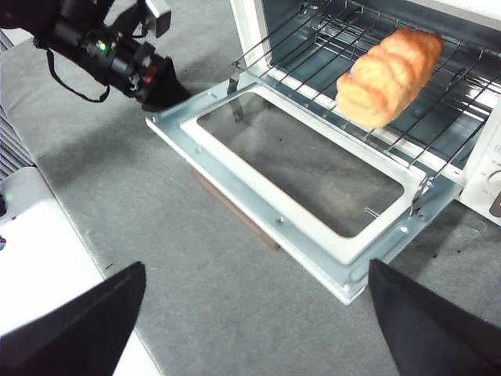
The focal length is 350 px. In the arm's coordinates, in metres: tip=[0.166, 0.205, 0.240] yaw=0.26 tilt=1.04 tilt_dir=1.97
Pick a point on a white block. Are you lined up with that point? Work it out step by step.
White block: at (47, 259)
Spot straight below the gripper: below the picture
Error right in the picture ≈ -0.287 m
Error up in the picture ≈ 0.127 m
Picture right, in the arm's axes = (cos(yaw), sin(yaw)) = (cos(0.26), sin(0.26)) = (0.966, 0.257)
Picture up, in the arm's axes = (-sin(yaw), cos(yaw)) = (-0.257, 0.966)
Move = error right × picture right + error up × picture up = -0.287 × (0.966, 0.257) + 0.127 × (-0.257, 0.966) = (-0.310, 0.049) m
Goal = tip + move = (0.166, 0.205) + (-0.310, 0.049) = (-0.144, 0.254) m
Length of the move = √((-0.310)² + 0.049²) = 0.314 m
Lined up (within 0.02 m)? 0.314 ≥ 0.02, so no
